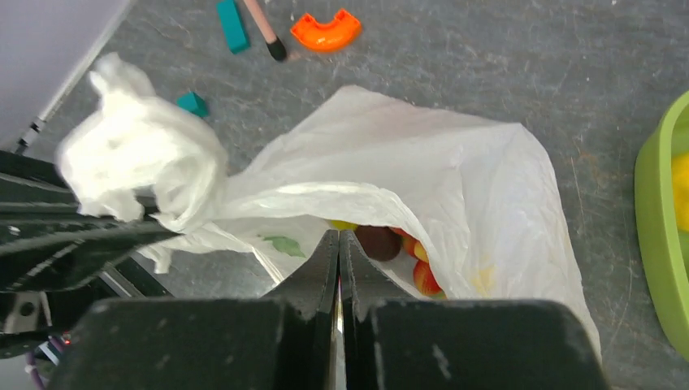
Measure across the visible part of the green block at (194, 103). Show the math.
Actual size ≈ 3.5 cm
Opposite edges: (181, 97), (207, 110)
Size in pixels = √((207 − 181)² + (110 − 97)²) = 29 px
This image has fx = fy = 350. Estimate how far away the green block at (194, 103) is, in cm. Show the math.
Depth = focal length × actual size / size in pixels = 350 × 3.5 / 29 = 42.2 cm
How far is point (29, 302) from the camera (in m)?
0.344
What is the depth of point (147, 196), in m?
0.137
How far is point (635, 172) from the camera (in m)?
0.350
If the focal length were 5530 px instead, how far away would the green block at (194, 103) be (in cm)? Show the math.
Depth = focal length × actual size / size in pixels = 5530 × 3.5 / 29 = 667.4 cm
